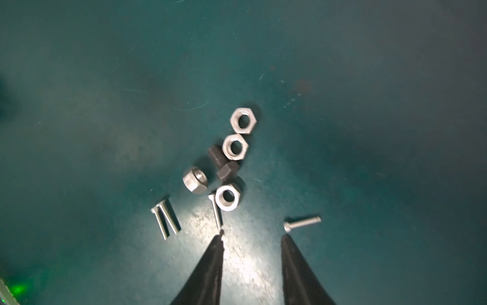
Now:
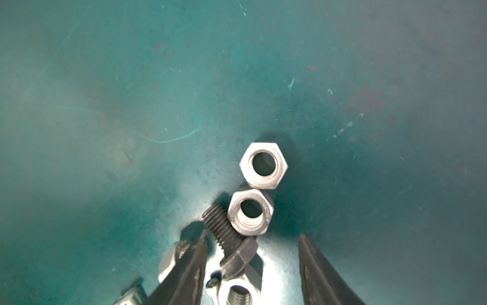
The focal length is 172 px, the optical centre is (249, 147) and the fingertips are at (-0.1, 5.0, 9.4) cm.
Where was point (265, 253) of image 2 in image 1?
[245, 177]
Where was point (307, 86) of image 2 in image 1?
[269, 78]
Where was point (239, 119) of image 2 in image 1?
[231, 97]
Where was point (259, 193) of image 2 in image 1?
[240, 136]
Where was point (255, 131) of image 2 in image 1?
[240, 103]
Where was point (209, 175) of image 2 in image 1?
[212, 130]
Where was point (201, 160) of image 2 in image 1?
[208, 121]
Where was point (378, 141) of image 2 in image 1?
[309, 109]
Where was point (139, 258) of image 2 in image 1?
[167, 182]
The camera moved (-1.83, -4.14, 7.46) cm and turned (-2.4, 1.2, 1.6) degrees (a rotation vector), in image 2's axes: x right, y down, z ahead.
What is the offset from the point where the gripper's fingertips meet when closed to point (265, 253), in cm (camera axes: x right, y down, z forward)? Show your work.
Match in image 1: (245, 177)
Lens distortion: small
With the camera's turn undone = (245, 177) rotated by (2.4, -1.2, -1.6) degrees = (242, 170)
Disparity in y = 170 - 253 = -83 px
Pixels from centre = 170 - 147 = 23 px
Depth = (focal length · move down - pixels from centre · move ahead) / disparity = (172 · (-4.14) - 23 · 7.46) / (-83) = (-712.08 - 171.58) / (-83) = -883.66 / (-83) = 10.6 cm
Right of the camera ≈ 1.0 cm
Down from the camera ≈ 6.1 cm
Offset = (right, down, depth) - fingertips = (1.0, 6.1, 10.6) - (-0.1, 5.0, 9.4) = (1.1, 1.1, 1.2) cm
Between the fingers? maybe
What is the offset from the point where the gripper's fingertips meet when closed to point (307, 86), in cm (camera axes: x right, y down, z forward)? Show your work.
Match in image 1: (269, 78)
Lens distortion: small
With the camera's turn undone = (269, 78) rotated by (2.4, -1.2, -1.6) degrees = (264, 69)
Disparity in x = 264 - 307 = -43 px
Pixels from centre = 264 - 249 = 15 px
Depth = (focal length · move right - pixels from centre · move ahead) / disparity = (172 · (-1.83) - 15 · 7.46) / (-43) = (-314.76 - 111.9) / (-43) = -426.66 / (-43) = 9.9 cm
Right of the camera ≈ 3.4 cm
Down from the camera ≈ -3.3 cm
Offset = (right, down, depth) - fingertips = (3.4, -3.3, 9.9) - (-0.1, 5.0, 9.4) = (3.5, -8.3, 0.5) cm
Between the fingers? no
